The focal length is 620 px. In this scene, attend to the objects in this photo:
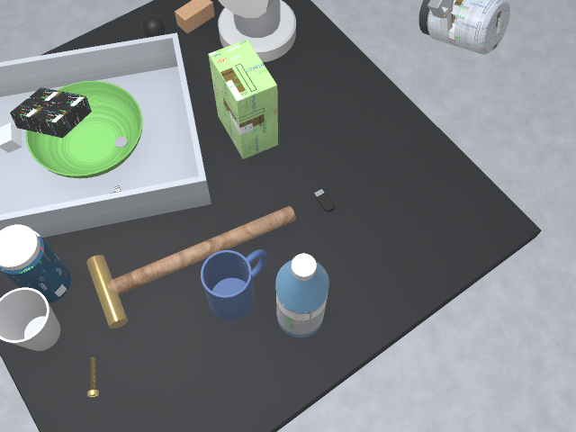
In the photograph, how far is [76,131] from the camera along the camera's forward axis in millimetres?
1040

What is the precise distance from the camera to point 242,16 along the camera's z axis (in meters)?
1.037

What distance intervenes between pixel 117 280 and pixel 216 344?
17.3cm

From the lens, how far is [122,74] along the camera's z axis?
3.599 ft

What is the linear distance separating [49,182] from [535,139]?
1693 mm

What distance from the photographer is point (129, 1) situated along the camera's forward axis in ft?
7.926

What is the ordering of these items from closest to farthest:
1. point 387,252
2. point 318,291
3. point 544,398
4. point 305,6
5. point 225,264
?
1. point 318,291
2. point 225,264
3. point 387,252
4. point 305,6
5. point 544,398

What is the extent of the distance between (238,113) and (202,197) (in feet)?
0.476

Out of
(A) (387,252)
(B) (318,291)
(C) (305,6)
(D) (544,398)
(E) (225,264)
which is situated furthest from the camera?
(D) (544,398)

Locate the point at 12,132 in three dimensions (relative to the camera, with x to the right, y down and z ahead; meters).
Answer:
(-0.452, -0.136, 1.007)

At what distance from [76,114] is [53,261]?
245mm

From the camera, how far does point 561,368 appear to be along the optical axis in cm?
176.8

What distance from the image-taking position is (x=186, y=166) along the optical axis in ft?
3.331

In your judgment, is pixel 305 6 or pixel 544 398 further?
pixel 544 398

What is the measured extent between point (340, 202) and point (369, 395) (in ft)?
3.022

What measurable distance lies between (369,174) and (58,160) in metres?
0.510

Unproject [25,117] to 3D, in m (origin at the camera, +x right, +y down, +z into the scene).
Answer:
(-0.401, -0.151, 0.941)

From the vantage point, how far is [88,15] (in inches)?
93.69

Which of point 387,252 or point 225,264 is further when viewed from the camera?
point 387,252

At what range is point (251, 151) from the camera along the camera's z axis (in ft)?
3.331

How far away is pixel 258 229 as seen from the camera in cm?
94.1

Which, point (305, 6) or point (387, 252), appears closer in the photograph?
point (387, 252)

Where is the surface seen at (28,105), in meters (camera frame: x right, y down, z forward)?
(-0.405, -0.172, 0.958)
